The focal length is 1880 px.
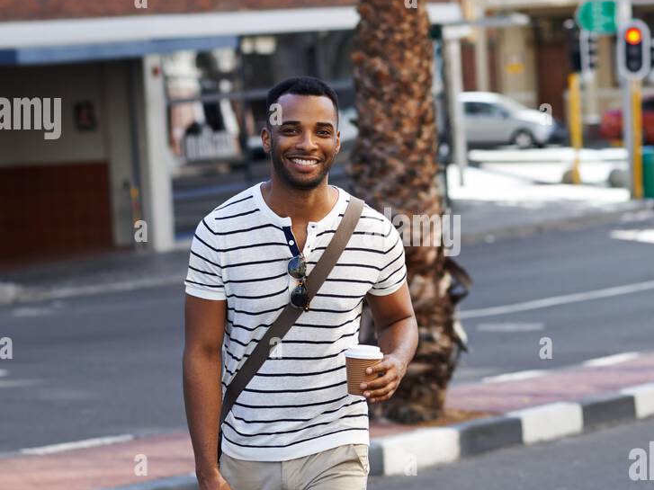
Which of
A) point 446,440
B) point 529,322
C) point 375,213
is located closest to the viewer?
point 375,213

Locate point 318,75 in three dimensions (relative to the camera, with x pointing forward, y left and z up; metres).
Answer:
(28.31, 0.12, 2.56)

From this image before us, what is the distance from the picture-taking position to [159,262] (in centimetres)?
2403

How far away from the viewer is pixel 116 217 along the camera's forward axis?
26419mm

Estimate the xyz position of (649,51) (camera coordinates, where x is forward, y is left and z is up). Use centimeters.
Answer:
(3052, -526, 316)

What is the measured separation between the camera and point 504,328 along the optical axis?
1639 centimetres

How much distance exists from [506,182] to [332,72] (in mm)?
9085

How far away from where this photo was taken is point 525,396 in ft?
39.1

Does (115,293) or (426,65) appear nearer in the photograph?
(426,65)

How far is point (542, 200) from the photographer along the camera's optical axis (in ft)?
104

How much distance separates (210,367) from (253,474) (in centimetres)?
31

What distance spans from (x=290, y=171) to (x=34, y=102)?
22.0 m

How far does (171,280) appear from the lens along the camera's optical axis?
73.1 ft

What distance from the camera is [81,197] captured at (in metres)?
26.5

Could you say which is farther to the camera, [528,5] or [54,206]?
[528,5]

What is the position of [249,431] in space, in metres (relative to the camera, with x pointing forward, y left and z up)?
(5.07, 0.21, -0.50)

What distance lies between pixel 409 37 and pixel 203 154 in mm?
15432

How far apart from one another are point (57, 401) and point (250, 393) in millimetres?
7975

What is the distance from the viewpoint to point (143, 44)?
24.3 m

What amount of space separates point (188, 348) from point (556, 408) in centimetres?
644

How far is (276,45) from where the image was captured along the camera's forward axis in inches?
1087

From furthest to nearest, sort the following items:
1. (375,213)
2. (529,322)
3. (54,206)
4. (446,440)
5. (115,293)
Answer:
(54,206), (115,293), (529,322), (446,440), (375,213)

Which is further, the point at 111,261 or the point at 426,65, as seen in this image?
the point at 111,261
